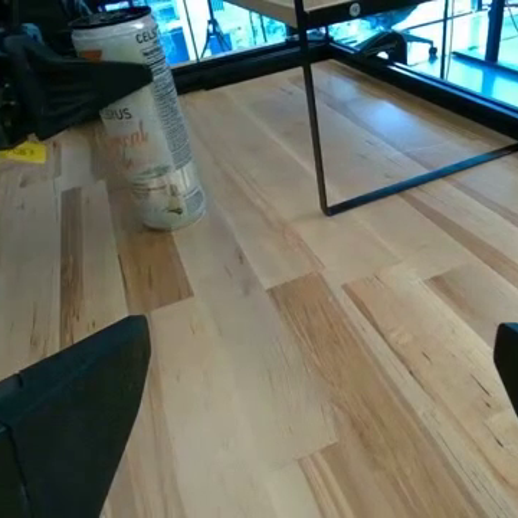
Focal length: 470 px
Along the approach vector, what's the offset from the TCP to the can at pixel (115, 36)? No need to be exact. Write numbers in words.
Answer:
Nine inches.
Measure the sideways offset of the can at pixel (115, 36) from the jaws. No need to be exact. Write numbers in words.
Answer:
Five inches to the left.
